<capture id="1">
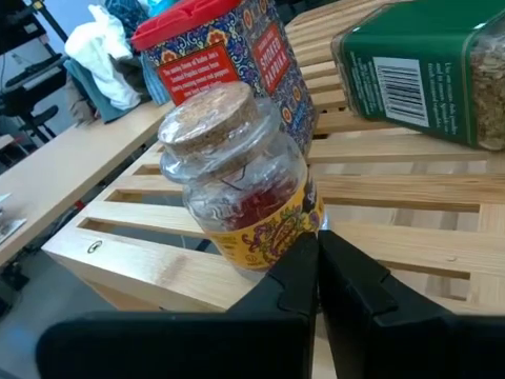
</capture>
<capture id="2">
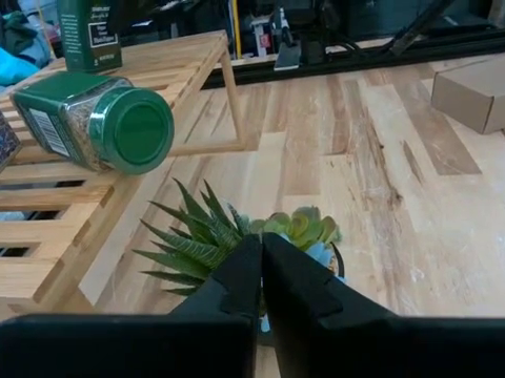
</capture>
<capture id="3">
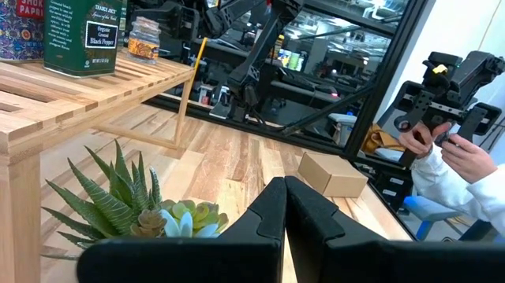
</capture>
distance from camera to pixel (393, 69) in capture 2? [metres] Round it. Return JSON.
{"estimate_m": 0.68}
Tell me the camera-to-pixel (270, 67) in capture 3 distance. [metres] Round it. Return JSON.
{"estimate_m": 1.10}
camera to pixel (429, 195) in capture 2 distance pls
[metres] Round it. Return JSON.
{"estimate_m": 0.39}
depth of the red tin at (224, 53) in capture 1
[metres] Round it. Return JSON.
{"estimate_m": 0.13}
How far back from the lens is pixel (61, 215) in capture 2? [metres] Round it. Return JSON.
{"estimate_m": 0.17}
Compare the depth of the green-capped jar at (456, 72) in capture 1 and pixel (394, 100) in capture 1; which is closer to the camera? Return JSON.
{"estimate": "green-capped jar at (456, 72) in capture 1"}
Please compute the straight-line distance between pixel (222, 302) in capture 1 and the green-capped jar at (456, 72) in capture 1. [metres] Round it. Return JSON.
{"estimate_m": 0.11}
